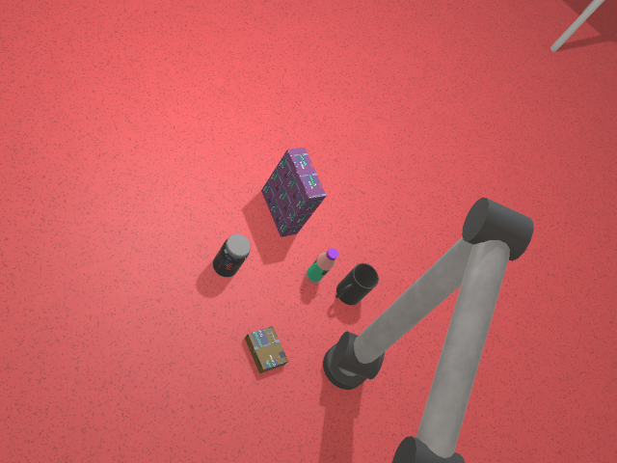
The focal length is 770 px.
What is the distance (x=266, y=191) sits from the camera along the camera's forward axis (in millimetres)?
2149

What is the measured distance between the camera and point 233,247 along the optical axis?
190.2cm

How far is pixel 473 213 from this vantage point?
1.479m

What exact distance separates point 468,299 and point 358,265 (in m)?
0.658

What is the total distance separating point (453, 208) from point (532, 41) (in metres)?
1.024

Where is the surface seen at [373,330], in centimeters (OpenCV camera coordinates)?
(15.2, 23.1, 179.9)

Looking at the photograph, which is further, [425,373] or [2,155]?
[425,373]

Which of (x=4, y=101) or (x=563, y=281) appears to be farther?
(x=563, y=281)

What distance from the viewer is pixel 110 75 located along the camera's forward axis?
216.8 cm

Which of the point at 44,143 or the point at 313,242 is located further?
the point at 313,242

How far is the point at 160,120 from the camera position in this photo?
85.04 inches

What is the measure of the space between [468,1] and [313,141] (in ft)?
3.648

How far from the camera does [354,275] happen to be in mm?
2022

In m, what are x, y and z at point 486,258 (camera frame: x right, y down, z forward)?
(0.330, 0.049, 1.425)

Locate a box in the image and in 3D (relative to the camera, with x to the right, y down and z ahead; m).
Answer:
(293, 192), at (-0.039, -0.103, 2.022)

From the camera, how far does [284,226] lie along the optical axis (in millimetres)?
2092

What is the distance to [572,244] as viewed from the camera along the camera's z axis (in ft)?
8.436

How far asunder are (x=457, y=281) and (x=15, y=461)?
982 millimetres
